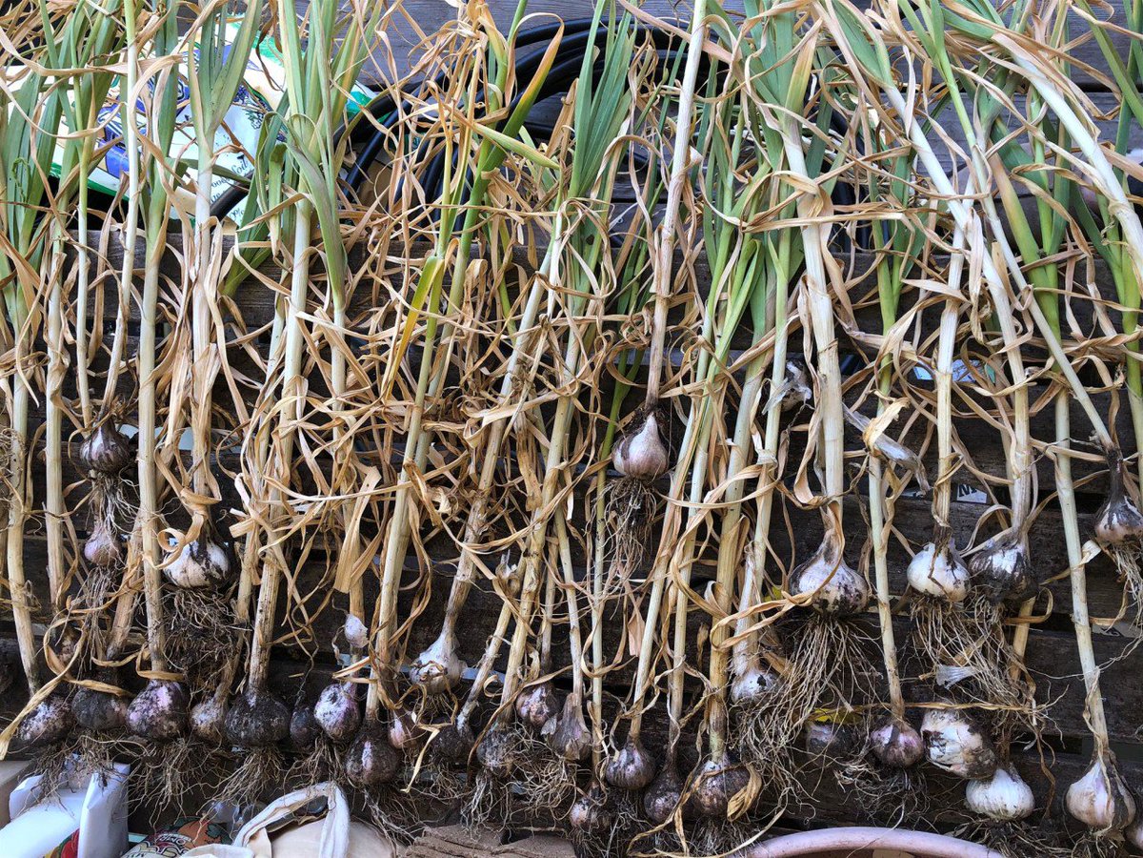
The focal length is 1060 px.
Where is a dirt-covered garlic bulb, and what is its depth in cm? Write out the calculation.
Position in the image: (958, 745)
Opposite edges: (925, 716), (992, 773)
Apparent size = sqrt((992 - 925)^2 + (773 - 716)^2) = 88 px
Physical size ≈ 5.9 cm
Distance from the camera = focal length * physical size / apparent size = 1060 * 5.9 / 88 = 71.1 cm
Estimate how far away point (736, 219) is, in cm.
71.1
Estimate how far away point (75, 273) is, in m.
0.810
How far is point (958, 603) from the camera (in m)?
0.711
